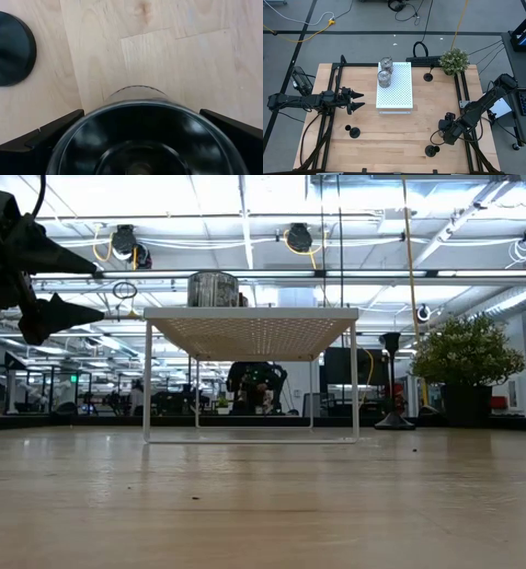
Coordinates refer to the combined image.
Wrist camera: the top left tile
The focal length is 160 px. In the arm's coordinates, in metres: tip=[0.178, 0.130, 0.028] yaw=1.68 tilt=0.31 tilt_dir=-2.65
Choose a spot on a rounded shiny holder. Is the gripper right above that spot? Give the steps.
Rounded shiny holder: pixel (146, 133)
Going straight down, the gripper lands at: (141, 115)
Offset right in the image ≈ 0.003 m
Offset up in the image ≈ -0.005 m
Image right, in the arm's axes = (cos(yaw), sin(yaw)) = (cos(1.68), sin(1.68)) = (-0.109, 0.994)
Image up, in the arm's axes = (-sin(yaw), cos(yaw)) = (-0.994, -0.109)
Move = offset right × image right + offset up × image up = 0.003 × (-0.109, 0.994) + (-0.005) × (-0.994, -0.109) = (0.005, 0.004) m
New position = tip + move = (0.178, 0.130) + (0.005, 0.004) = (0.183, 0.134) m
Length of the move = √(0.005² + 0.004²) = 0.006 m
Lined up (within 0.02 m)? 0.006 < 0.02, so yes
